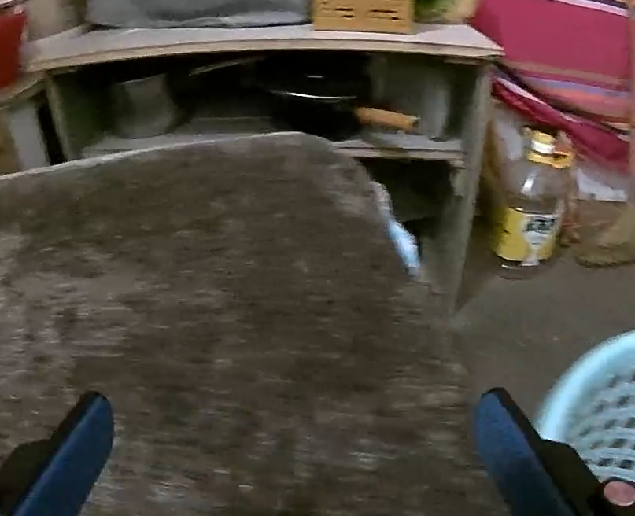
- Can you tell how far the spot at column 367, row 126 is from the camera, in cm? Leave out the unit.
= 82.1
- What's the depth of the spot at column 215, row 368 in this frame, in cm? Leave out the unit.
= 24.3
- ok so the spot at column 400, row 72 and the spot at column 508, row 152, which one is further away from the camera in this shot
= spot at column 508, row 152
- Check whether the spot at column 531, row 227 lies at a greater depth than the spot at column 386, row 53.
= Yes.
